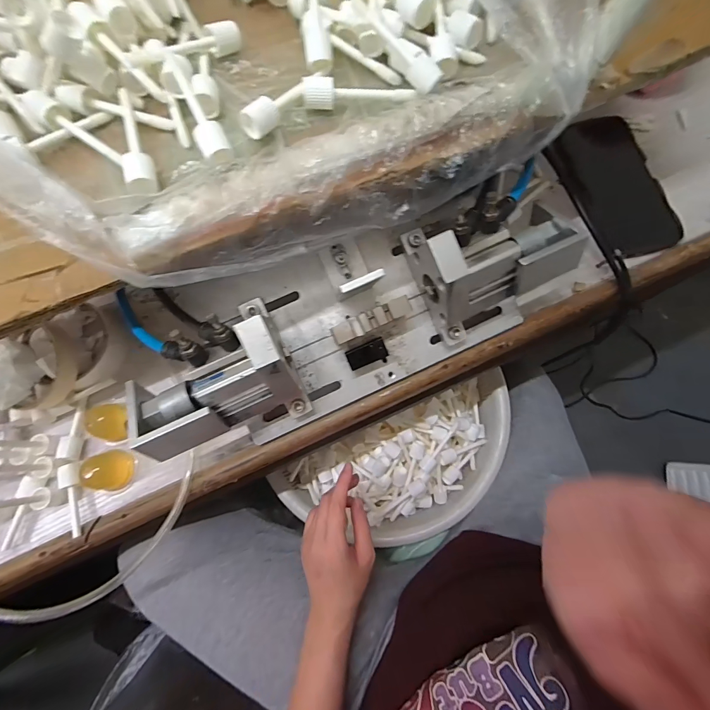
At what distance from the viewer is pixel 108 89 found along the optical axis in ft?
0.839

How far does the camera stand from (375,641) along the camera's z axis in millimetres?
387

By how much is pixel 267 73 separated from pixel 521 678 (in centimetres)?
46.6

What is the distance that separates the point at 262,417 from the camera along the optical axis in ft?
1.103

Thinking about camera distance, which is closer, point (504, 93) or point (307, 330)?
point (504, 93)

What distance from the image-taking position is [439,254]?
273 millimetres

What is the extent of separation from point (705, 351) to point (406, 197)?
48.91 inches

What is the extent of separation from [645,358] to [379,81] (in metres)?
1.208

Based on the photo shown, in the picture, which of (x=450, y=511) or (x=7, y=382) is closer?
(x=7, y=382)

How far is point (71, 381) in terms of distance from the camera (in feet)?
1.103

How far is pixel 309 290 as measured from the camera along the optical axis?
33.3 centimetres

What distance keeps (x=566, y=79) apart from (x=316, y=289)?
0.229m

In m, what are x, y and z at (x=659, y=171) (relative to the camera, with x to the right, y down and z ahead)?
(0.339, -0.205, 0.406)

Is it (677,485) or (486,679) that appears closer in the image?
(486,679)

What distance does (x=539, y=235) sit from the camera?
11.97 inches

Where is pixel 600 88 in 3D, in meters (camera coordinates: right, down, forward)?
(0.170, -0.184, 0.252)

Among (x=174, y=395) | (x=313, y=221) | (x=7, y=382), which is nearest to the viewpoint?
(x=313, y=221)

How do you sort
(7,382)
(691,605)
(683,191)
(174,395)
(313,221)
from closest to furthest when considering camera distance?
(691,605) < (313,221) < (174,395) < (7,382) < (683,191)

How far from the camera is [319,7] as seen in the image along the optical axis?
262mm

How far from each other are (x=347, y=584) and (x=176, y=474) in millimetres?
196

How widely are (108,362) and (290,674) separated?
0.359m

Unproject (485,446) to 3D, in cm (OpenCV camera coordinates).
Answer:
(18.8, 13.2, 52.4)

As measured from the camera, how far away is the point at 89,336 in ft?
1.266
